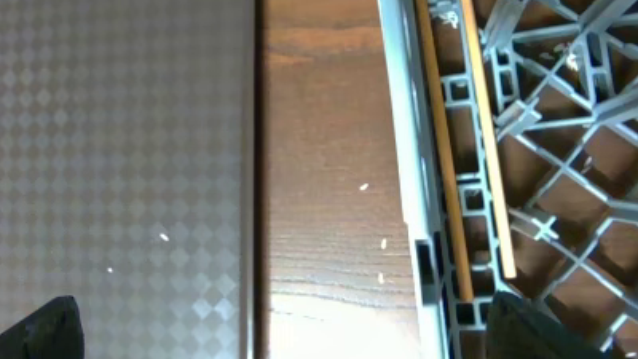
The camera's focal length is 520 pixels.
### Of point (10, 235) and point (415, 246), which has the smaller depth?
point (415, 246)

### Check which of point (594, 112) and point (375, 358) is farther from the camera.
point (375, 358)

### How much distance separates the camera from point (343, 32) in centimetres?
35.1

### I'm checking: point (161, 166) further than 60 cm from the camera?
No.

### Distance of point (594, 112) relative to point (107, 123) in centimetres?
33.1

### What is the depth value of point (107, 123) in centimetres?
39.0

